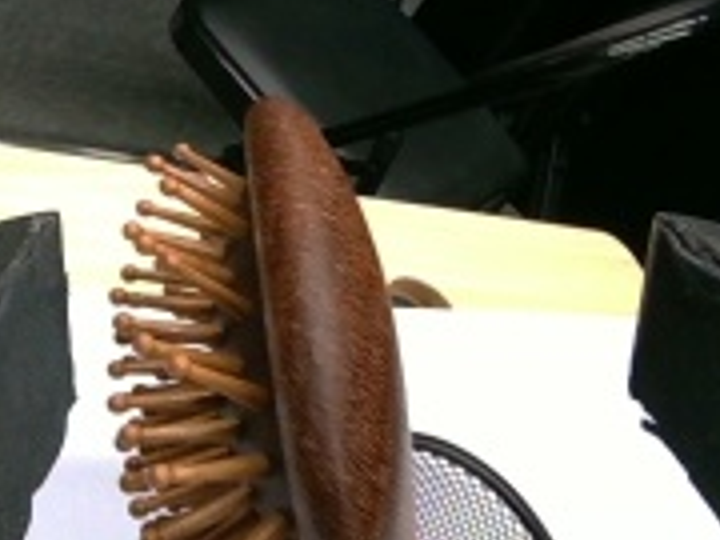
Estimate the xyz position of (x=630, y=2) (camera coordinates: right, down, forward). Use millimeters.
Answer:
(410, -410, 1358)

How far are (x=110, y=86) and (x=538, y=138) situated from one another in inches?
28.98

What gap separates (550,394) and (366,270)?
380 mm

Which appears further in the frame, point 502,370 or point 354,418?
point 502,370

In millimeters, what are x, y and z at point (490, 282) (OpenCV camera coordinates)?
(79, 7, 543)

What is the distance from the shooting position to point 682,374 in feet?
0.328

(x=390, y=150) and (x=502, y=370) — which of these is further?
(x=390, y=150)

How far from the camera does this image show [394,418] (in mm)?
106

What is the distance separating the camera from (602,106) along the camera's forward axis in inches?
57.84

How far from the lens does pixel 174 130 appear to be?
4.920 ft

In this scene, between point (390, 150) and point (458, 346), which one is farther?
point (390, 150)

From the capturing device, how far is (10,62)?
1.377 m

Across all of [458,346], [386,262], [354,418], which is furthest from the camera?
[386,262]

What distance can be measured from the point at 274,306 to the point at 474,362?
359mm

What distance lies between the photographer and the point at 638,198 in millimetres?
1395

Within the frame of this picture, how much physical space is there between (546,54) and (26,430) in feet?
2.286

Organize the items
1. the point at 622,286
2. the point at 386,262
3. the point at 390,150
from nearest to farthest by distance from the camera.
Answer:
the point at 386,262 → the point at 622,286 → the point at 390,150

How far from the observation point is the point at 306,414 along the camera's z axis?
0.097m

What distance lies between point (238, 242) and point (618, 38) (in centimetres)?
65.3

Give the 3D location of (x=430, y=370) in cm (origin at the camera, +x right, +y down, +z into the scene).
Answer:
(3.3, 4.9, 43.1)

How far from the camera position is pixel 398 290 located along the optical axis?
0.491 metres

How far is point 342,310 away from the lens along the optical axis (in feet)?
0.343

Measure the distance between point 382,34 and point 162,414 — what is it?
1063mm
